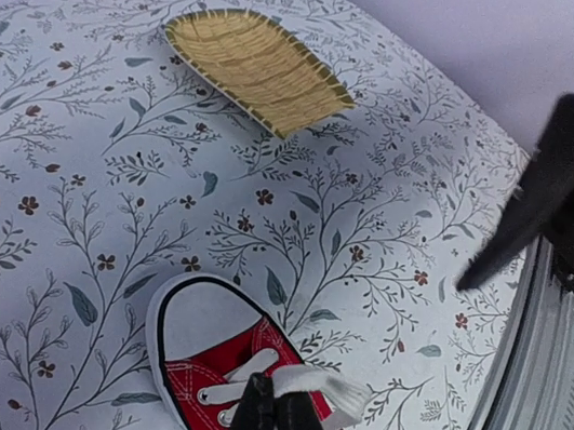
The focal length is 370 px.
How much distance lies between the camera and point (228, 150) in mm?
336

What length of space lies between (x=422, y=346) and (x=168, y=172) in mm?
267

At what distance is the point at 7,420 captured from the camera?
0.510ft

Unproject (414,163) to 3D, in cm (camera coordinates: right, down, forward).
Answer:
(15.9, -6.3, 43.7)

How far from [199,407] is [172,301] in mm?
62

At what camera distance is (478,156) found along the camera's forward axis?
522 mm

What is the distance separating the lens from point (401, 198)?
0.392 metres

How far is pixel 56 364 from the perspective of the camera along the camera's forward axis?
0.620ft

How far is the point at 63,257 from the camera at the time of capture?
22.6cm

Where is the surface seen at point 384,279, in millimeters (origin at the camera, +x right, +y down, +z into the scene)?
(88, 58, 322)

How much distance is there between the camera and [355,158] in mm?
399

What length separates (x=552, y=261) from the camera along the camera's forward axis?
0.455 metres

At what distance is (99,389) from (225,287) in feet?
0.347

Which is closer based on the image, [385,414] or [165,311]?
[165,311]

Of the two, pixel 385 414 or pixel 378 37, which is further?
pixel 378 37

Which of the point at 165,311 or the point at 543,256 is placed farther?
the point at 543,256

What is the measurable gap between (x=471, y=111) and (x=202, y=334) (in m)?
0.622

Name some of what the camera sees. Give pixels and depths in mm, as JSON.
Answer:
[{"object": "shoe", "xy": [214, 384], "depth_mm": 182}]
